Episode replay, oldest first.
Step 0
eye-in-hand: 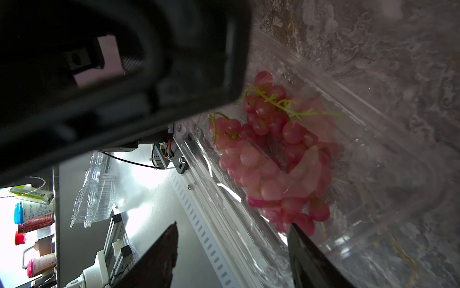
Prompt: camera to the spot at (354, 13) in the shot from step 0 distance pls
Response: 14.2 cm

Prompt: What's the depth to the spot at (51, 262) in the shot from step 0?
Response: 110.0 cm

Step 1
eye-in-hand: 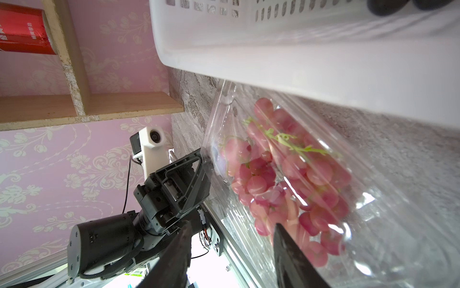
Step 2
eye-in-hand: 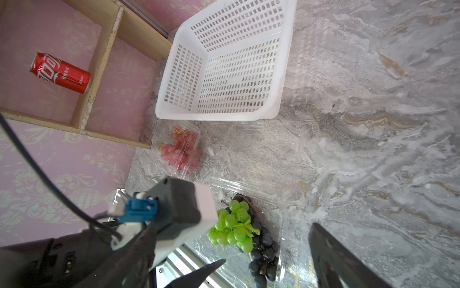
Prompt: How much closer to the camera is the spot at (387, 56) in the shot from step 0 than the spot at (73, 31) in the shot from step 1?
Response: 24.5 cm

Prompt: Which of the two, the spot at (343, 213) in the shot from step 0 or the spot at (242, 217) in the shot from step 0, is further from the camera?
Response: the spot at (242, 217) in the shot from step 0

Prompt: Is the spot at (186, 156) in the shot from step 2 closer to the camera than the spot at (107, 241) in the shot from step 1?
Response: no

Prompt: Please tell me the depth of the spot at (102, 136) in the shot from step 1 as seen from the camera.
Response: 52.0 cm

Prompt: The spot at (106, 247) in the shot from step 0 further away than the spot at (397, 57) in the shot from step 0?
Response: yes

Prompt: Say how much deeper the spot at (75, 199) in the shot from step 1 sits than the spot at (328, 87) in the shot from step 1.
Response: 49.8 cm

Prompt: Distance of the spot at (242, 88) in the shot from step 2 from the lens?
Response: 40.6 cm

